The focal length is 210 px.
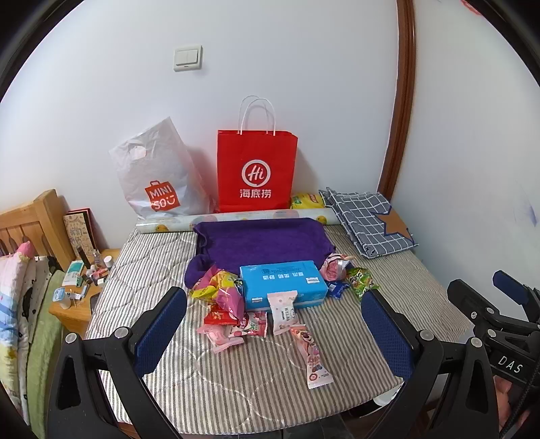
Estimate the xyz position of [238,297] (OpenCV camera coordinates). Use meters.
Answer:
(-0.056, 0.106, 0.313)

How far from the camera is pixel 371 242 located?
1.820 feet

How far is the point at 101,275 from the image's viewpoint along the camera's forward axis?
574 mm

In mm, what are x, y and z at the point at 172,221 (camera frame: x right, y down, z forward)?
(-292, -23, 551)

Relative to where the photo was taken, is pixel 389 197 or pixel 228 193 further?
pixel 389 197

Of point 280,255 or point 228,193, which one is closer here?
point 280,255

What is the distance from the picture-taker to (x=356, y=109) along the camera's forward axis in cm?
63.4

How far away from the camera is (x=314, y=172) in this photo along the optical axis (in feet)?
2.47

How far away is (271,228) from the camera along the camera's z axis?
2.008 feet

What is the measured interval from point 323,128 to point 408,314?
2.084 feet

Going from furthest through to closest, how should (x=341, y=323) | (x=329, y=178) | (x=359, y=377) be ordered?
(x=329, y=178) → (x=341, y=323) → (x=359, y=377)

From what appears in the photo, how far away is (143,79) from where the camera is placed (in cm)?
43.1

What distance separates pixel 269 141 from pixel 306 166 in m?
0.23

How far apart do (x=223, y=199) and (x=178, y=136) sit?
0.24 m

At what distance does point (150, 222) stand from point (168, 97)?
1.299ft

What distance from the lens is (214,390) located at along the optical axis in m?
0.23

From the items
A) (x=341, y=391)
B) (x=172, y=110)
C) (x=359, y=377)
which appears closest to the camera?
(x=341, y=391)

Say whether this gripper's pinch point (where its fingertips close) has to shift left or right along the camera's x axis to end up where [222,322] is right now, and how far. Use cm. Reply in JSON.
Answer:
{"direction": "left", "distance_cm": 8.5}

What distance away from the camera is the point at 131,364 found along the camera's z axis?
0.05 m

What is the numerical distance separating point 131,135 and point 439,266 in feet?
3.81

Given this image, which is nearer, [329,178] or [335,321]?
[335,321]

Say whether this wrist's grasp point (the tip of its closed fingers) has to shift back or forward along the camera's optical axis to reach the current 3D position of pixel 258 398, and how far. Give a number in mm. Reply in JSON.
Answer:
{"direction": "forward", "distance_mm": 101}

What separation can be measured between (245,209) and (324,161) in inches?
13.75

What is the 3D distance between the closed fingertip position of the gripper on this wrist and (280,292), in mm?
232

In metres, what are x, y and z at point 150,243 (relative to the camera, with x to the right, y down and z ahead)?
(-0.346, 0.040, 0.512)

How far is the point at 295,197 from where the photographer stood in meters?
0.73

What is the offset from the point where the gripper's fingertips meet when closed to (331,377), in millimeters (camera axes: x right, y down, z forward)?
(90, 192, 121)
